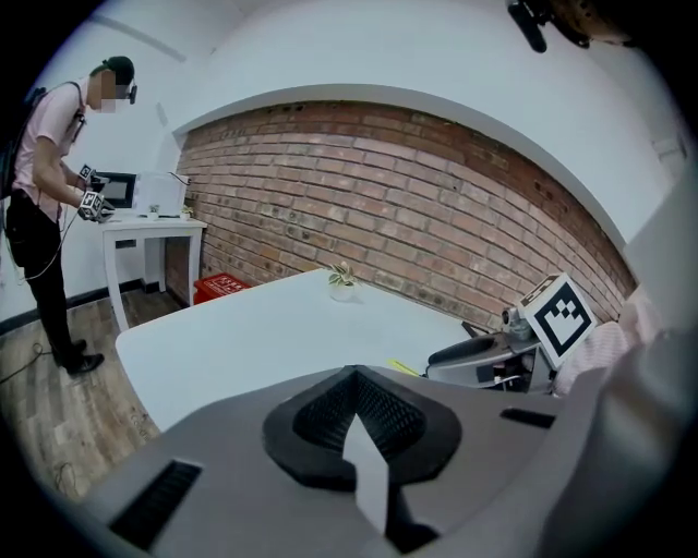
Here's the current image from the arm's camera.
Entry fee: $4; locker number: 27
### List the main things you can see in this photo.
In view are a person in a cap, two white tables, a small potted plant, a red container, a brick wall, a black-and-white square marker and part of a grey gripper.

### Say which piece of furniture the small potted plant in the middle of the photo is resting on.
The small potted plant is on the large white table in front of the brick wall.

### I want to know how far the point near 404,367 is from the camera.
21.9 centimetres

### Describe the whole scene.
A wide-angle view shows a room with white walls, an exposed brick section and a wood-look floor. A person in a light pink shirt and dark trousers stands at a small white table on the left, wearing devices with square markers on the hands. A larger white table with a small plant fills the middle, and a grey gripper is in the foreground.

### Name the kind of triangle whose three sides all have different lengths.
A triangle with three sides of different lengths is called a scalene triangle.

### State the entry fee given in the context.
The fee is $4.

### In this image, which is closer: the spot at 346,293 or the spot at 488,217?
the spot at 346,293

